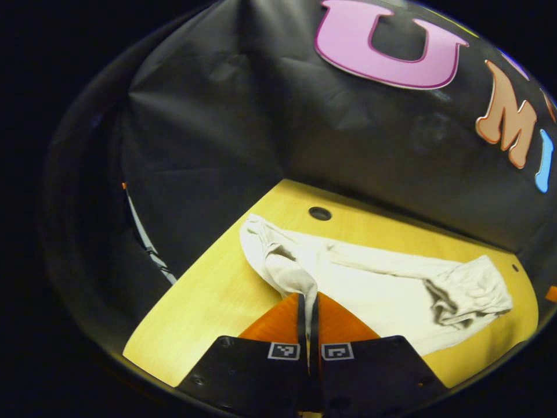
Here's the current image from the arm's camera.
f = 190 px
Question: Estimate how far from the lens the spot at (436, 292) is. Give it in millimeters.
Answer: About 182 mm.

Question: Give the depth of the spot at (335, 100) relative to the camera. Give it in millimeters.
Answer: About 278 mm.

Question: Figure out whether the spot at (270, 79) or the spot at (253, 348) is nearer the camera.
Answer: The spot at (253, 348).

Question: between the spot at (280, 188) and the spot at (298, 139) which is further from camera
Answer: The spot at (280, 188).

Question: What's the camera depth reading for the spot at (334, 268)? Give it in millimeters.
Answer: About 248 mm.

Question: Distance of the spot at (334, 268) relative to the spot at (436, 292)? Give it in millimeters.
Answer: About 181 mm.

